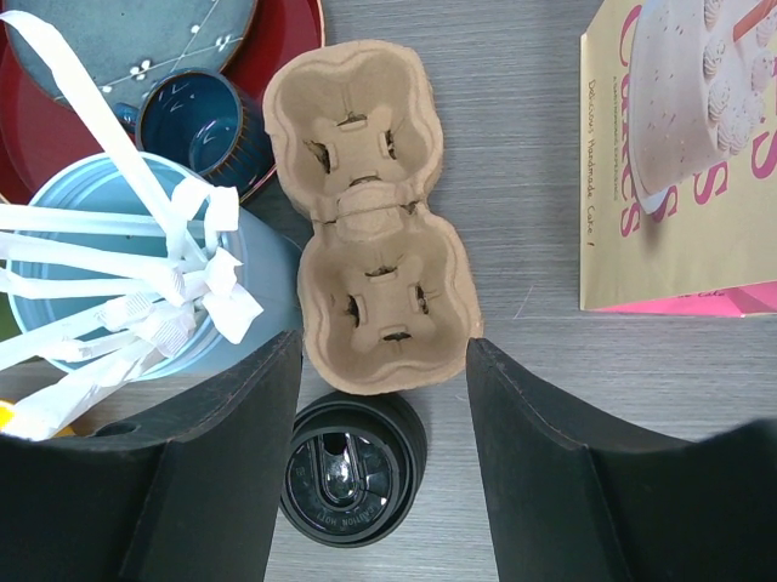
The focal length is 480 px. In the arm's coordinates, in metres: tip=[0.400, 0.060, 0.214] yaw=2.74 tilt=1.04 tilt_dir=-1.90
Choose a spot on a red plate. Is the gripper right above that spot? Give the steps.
Red plate: at (44, 136)
Where the gripper would land: (411, 357)
Offset right in the picture: about -0.308 m
Offset up in the picture: about 0.181 m
Picture right, in the arm's axes = (cos(yaw), sin(yaw)) = (cos(2.74), sin(2.74)) = (-0.920, 0.391)
Picture up, in the arm's axes = (-sin(yaw), cos(yaw)) = (-0.391, -0.920)
Move = offset right * picture right + offset up * picture up = -0.308 * (-0.920, 0.391) + 0.181 * (-0.391, -0.920) = (0.213, -0.287) m
Target = tip + move = (0.400, 0.060) + (0.213, -0.287) = (0.613, -0.227) m
Length of the move = sqrt(0.213^2 + (-0.287)^2) = 0.357 m
Lined up (within 0.02 m)? 0.357 >= 0.02, so no
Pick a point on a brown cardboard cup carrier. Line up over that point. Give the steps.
Brown cardboard cup carrier: at (352, 121)
Where the gripper would land: (411, 357)
Offset right in the picture: about -0.043 m
Offset up in the picture: about 0.162 m
Picture right, in the arm's axes = (cos(yaw), sin(yaw)) = (cos(2.74), sin(2.74)) = (-0.920, 0.391)
Picture up, in the arm's axes = (-sin(yaw), cos(yaw)) = (-0.391, -0.920)
Move = offset right * picture right + offset up * picture up = -0.043 * (-0.920, 0.391) + 0.162 * (-0.391, -0.920) = (-0.024, -0.166) m
Target = tip + move = (0.400, 0.060) + (-0.024, -0.166) = (0.376, -0.106) m
Length of the move = sqrt((-0.024)^2 + (-0.166)^2) = 0.168 m
Already lined up (within 0.02 m)? 0.168 >= 0.02, so no
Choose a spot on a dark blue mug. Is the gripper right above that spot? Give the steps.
Dark blue mug: at (196, 120)
Where the gripper would land: (411, 357)
Offset right in the picture: about -0.162 m
Offset up in the picture: about 0.174 m
Picture right, in the arm's axes = (cos(yaw), sin(yaw)) = (cos(2.74), sin(2.74)) = (-0.920, 0.391)
Picture up, in the arm's axes = (-sin(yaw), cos(yaw)) = (-0.391, -0.920)
Move = offset right * picture right + offset up * picture up = -0.162 * (-0.920, 0.391) + 0.174 * (-0.391, -0.920) = (0.081, -0.223) m
Target = tip + move = (0.400, 0.060) + (0.081, -0.223) = (0.481, -0.163) m
Length of the move = sqrt(0.081^2 + (-0.223)^2) = 0.237 m
Lined up (within 0.02 m)? 0.237 >= 0.02, so no
